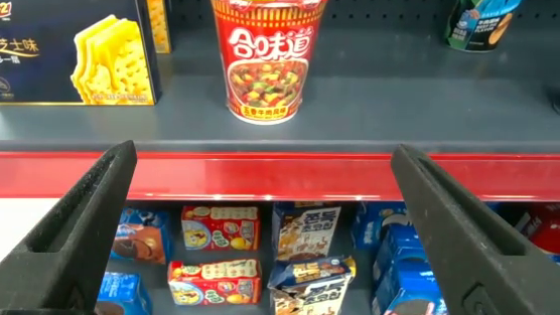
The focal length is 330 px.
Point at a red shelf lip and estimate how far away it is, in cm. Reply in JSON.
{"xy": [259, 176], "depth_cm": 27.1}
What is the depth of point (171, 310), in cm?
57.8
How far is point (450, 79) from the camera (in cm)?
36.5
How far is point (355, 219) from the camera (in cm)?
67.8
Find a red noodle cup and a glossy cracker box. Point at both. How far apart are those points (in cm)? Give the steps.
Red noodle cup: pixel (268, 17), depth ≈ 22.6 cm
Glossy cracker box: pixel (219, 227), depth ≈ 63.4 cm
Difference in the image plane ≈ 22.1 cm
Depth difference = 63.4 - 22.6 = 40.8 cm
Total distance = √(difference in the image plane² + depth difference²) = √(22.1² + 40.8²) = 46.4 cm
